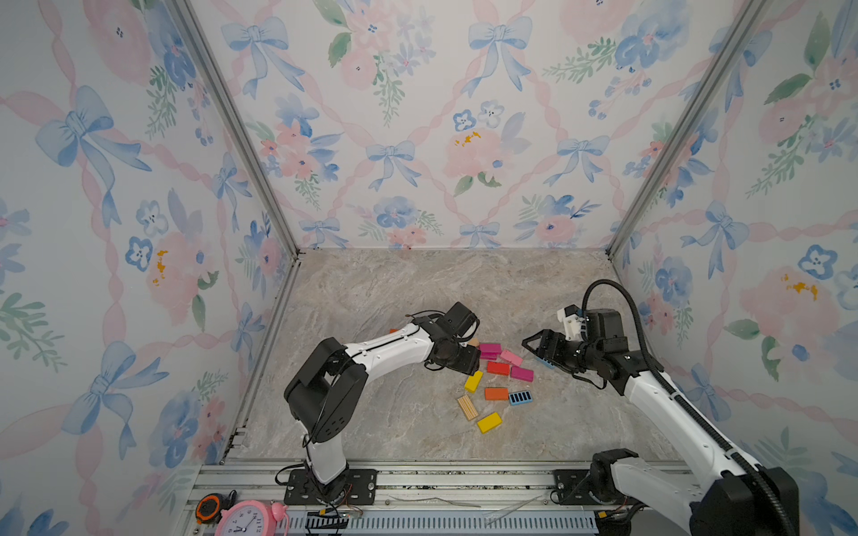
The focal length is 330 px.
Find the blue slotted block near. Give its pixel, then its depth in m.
(524, 397), 0.882 m
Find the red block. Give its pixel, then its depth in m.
(495, 367), 0.946 m
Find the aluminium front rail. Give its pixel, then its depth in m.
(516, 492), 0.768 m
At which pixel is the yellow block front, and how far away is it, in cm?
(494, 420), 85.2 cm
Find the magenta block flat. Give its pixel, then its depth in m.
(517, 372), 0.935 m
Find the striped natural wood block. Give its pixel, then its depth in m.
(468, 409), 0.861 m
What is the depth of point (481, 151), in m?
0.99
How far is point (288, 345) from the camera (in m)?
0.99
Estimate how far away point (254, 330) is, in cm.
102.1
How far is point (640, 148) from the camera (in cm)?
97.6
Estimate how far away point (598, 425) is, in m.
0.85
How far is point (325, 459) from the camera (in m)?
0.59
